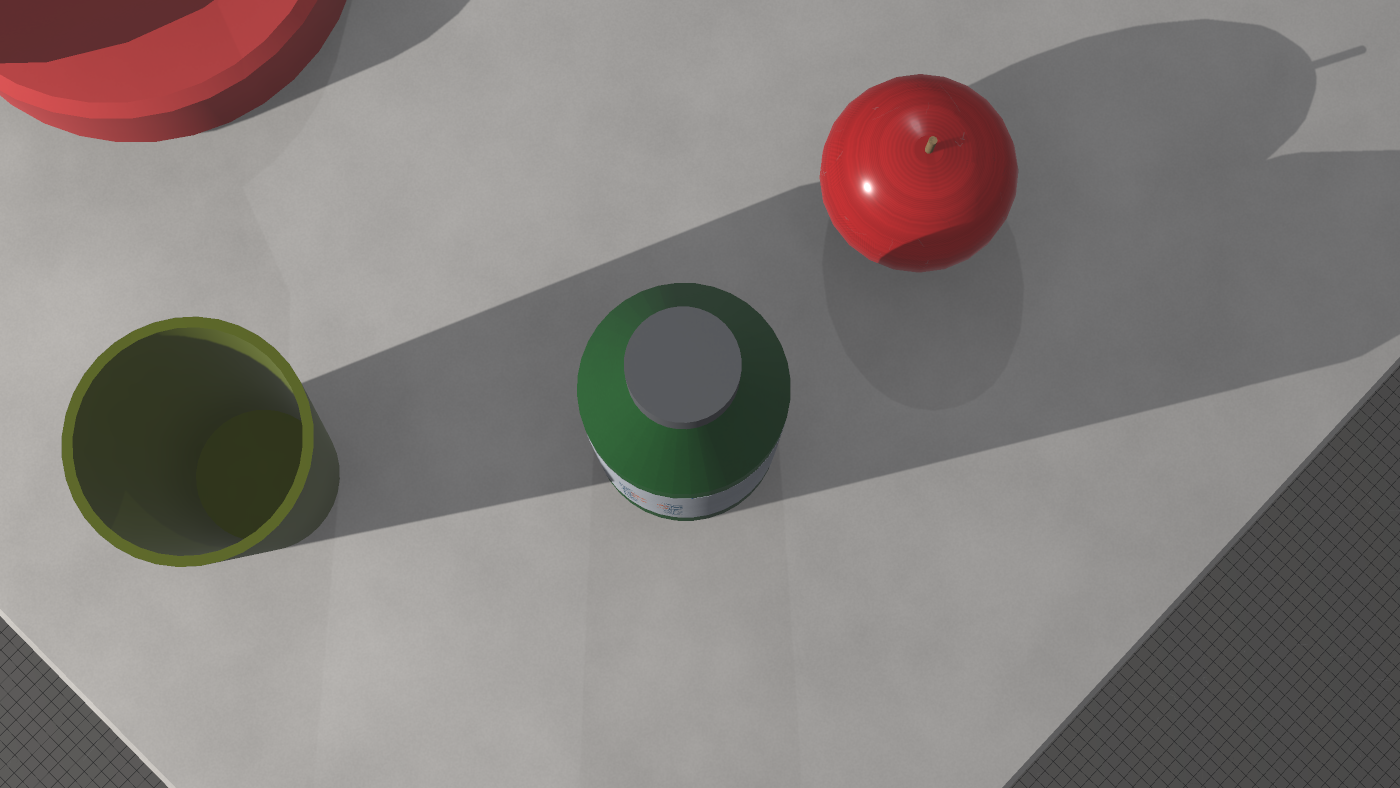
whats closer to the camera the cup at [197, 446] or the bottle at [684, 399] It looks like the bottle is nearer.
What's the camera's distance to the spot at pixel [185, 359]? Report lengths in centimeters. It's about 56.0 centimetres away.
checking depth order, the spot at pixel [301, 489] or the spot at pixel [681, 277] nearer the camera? The nearer one is the spot at pixel [301, 489].
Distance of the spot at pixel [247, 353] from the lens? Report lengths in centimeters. Its depth is about 55.1 centimetres.
